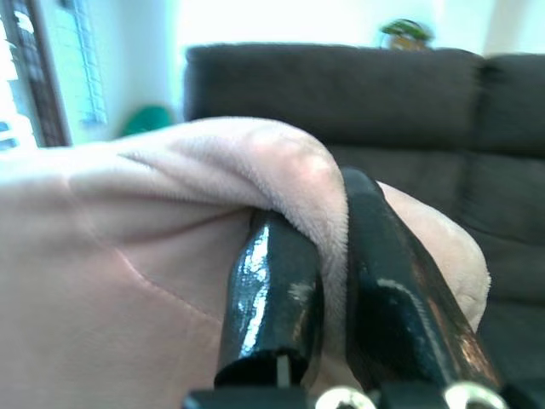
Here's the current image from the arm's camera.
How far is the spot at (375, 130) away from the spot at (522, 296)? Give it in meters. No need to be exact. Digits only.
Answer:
0.51
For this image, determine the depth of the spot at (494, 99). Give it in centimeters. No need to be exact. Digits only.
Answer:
79
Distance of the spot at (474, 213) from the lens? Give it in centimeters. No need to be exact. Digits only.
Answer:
81
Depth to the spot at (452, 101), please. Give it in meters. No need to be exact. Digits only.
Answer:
0.79
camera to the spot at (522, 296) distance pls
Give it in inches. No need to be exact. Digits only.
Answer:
31
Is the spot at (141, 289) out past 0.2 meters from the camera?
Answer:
no
